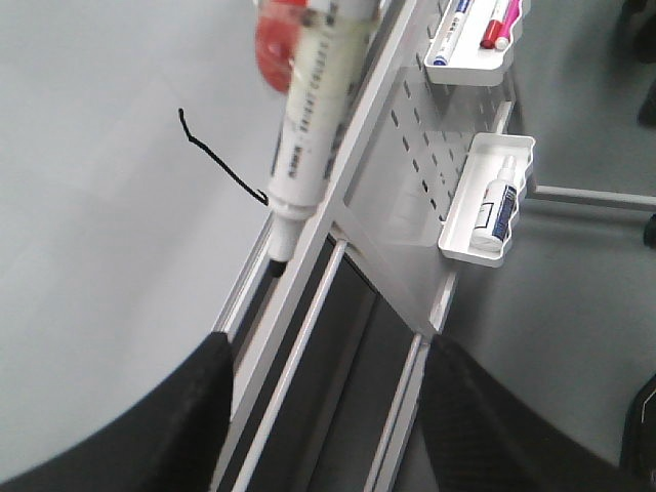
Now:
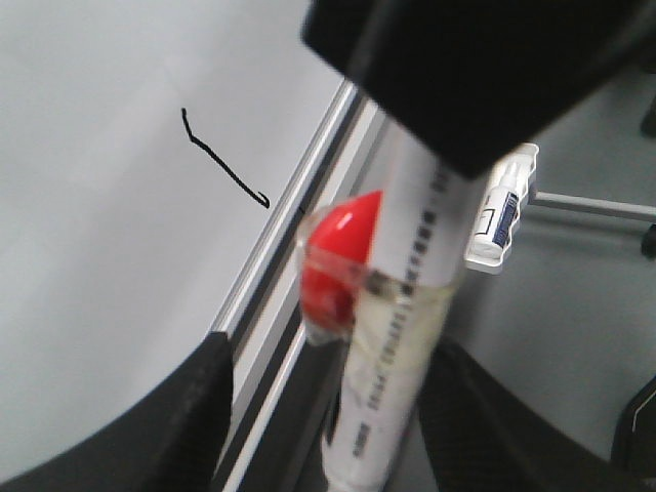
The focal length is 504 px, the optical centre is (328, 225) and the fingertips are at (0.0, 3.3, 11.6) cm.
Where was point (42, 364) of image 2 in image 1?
[52, 368]
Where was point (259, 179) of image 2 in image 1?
[258, 177]
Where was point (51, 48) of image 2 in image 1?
[52, 56]
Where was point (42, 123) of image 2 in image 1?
[46, 130]
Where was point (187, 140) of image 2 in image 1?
[185, 141]
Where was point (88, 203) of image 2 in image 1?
[92, 208]
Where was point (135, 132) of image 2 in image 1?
[136, 135]
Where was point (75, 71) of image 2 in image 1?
[76, 78]
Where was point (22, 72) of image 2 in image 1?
[25, 80]
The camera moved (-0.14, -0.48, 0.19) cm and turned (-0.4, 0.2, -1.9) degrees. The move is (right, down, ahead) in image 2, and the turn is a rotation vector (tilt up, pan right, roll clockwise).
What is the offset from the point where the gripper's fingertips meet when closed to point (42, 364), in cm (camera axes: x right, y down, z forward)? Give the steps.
Match in image 1: (52, 368)
Lens distortion: small
Without the rotation = (52, 368) rotated by (0.4, -0.2, 1.9) degrees = (46, 355)
Parallax in y = 355 - 364 = -9 px, too small to triangulate
Estimated depth ≈ 23.4 cm
Right of the camera ≈ -13.1 cm
Down from the camera ≈ 6.4 cm
From the fingertips = (right, down, depth) - fingertips = (-13.1, 6.4, 23.4) - (0.0, 3.3, 11.6) = (-13.1, 3.1, 11.8) cm
Between the fingers? no
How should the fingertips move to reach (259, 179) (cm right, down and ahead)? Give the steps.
Match in image 1: (258, 177)
Lens distortion: small
Without the rotation = (258, 177) rotated by (0.4, -0.2, 1.9) degrees = (258, 171)
Parallax in y = 171 - 179 = -8 px, too small to triangulate
Estimated depth ≈ 34.0 cm
Right of the camera = (x - centre x) · depth / focal length = (259 - 328) · 34.0 / 504 = -4.7 cm
Down from the camera = (y - centre y) · depth / focal length = (179 - 225) · 34.0 / 504 = -3.1 cm
From the fingertips = (right, down, depth) - fingertips = (-4.7, -3.1, 34.0) - (0.0, 3.3, 11.6) = (-4.7, -6.4, 22.4) cm
Between the fingers? no
